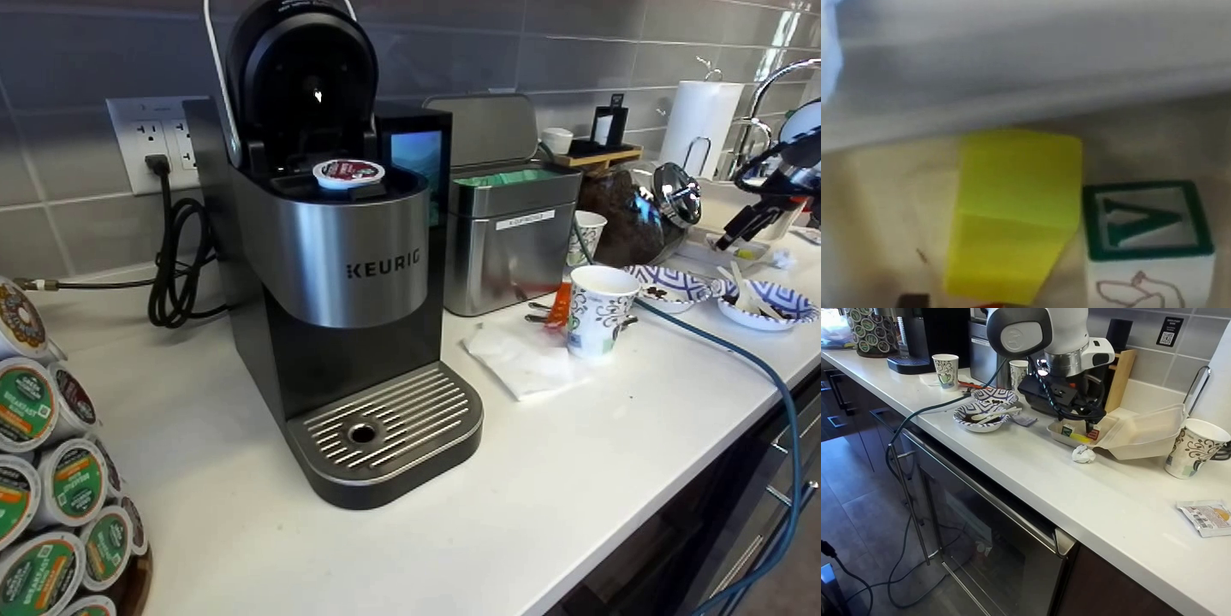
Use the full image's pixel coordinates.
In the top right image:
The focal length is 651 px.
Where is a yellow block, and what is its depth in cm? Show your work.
Location: (1014, 217)
Edges: (953, 209), (1081, 225)
Span in pixels = √((1081 − 953)² + (225 − 209)²) = 129 px
Physical span ≈ 3.2 cm
Distance = focal length × physical span ÷ span in pixels = 651 × 3.2 ÷ 129 = 16.1 cm
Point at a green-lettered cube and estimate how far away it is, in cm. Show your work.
Location: (1151, 260)
Edges: (1088, 262), (1215, 257)
Span in pixels = √((1215 − 1088)² + (262 − 257)²) = 127 px
Physical span ≈ 3.1 cm
Distance = focal length × physical span ÷ span in pixels = 651 × 3.1 ÷ 127 = 15.9 cm
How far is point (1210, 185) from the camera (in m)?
0.177
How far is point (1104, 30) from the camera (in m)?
0.150
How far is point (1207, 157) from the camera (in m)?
0.171
